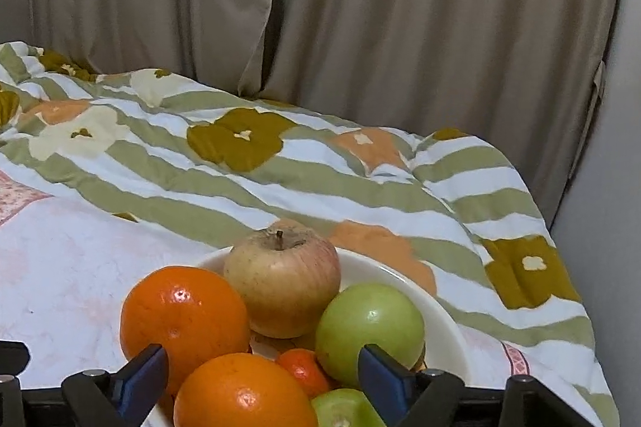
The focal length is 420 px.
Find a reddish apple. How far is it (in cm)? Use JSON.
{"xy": [282, 285], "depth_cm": 23.5}
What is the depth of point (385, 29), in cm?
110.7
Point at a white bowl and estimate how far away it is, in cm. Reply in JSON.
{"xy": [444, 322], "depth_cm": 25.7}
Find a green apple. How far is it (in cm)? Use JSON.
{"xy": [370, 330], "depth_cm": 19.3}
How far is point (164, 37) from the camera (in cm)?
127.7
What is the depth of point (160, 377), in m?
0.127
